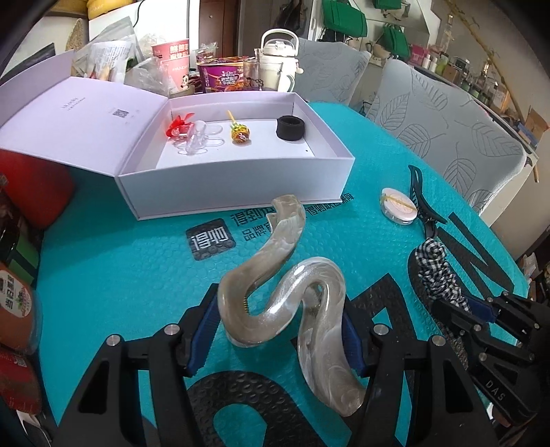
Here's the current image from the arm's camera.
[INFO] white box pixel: [237, 187]
